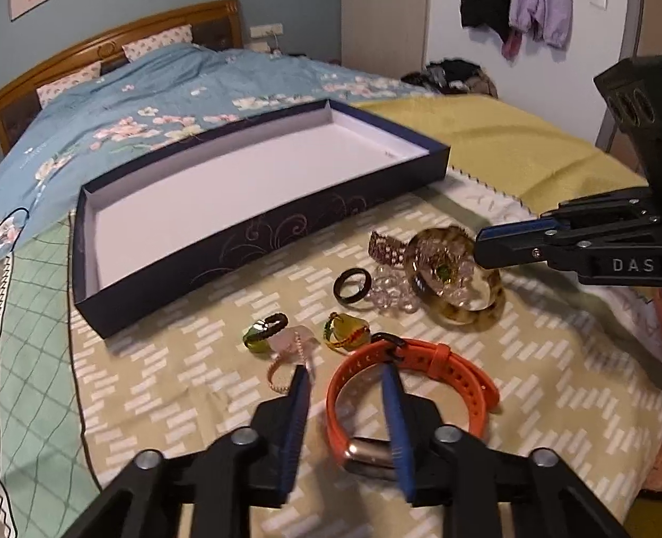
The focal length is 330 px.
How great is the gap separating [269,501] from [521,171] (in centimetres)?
36.5

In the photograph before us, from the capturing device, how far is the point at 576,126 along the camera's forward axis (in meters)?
1.127

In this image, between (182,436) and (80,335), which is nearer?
(182,436)

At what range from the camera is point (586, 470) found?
0.326 feet

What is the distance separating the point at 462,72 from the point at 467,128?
144.9 cm

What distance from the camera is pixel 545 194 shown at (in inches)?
10.53

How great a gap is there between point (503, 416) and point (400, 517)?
2.66 inches

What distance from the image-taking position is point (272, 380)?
0.485 ft

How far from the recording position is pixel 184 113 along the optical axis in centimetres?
73.9

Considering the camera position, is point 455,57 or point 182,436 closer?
point 182,436

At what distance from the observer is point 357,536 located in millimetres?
95

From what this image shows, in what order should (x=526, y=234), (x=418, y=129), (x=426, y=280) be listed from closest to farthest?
(x=526, y=234) < (x=426, y=280) < (x=418, y=129)

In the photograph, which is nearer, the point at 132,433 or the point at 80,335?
the point at 132,433

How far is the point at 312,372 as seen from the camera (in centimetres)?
15.1

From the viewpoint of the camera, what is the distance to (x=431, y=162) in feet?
0.854

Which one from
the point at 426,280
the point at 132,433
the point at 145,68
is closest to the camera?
the point at 132,433

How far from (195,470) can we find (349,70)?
4.185ft

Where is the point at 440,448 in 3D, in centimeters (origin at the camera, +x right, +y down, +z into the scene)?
(2.7, 4.5, 7.0)

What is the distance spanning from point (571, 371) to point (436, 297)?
0.300 feet

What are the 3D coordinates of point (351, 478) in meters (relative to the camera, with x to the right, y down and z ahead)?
(0.008, 0.085, 0.114)

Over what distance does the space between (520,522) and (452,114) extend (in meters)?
0.489

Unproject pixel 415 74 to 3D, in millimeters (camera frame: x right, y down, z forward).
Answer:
(464, -1122, 1590)

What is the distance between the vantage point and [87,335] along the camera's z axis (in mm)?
165
